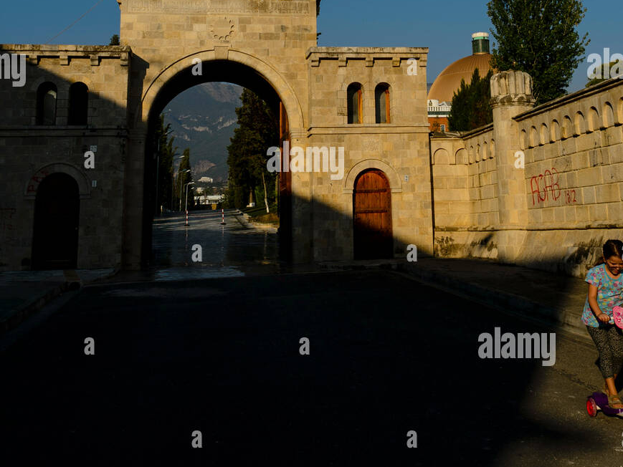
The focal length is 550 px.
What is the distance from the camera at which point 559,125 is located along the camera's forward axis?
41.7 feet

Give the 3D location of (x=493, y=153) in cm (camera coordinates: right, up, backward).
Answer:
(546, 241, -1645)

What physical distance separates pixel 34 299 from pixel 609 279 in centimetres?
934

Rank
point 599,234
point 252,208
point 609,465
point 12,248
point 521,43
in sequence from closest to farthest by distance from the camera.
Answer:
point 609,465 < point 599,234 < point 12,248 < point 521,43 < point 252,208

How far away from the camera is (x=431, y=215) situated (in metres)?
18.6

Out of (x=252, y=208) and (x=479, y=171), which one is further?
(x=252, y=208)

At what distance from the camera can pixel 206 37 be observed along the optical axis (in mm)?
18494

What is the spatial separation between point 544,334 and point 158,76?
15222 mm

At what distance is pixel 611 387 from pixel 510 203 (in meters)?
10.6

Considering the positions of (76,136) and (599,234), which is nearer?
(599,234)

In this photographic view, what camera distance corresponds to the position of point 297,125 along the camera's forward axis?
18.6m

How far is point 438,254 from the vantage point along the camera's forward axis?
61.4 ft

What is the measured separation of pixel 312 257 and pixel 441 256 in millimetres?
4365

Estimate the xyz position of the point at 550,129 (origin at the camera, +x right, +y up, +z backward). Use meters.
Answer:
(5.73, 2.51, -13.12)

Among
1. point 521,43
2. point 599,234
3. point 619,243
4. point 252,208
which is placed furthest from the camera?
point 252,208

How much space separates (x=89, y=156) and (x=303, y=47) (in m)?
8.08

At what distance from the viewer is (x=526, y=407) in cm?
471

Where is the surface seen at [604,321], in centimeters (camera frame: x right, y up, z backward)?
(235, -70, -451)

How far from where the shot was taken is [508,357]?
6.42 m

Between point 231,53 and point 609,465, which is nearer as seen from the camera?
point 609,465

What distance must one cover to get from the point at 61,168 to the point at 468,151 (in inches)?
521

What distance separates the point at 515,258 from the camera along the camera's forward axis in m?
14.3

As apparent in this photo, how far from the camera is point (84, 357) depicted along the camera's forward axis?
6458 millimetres
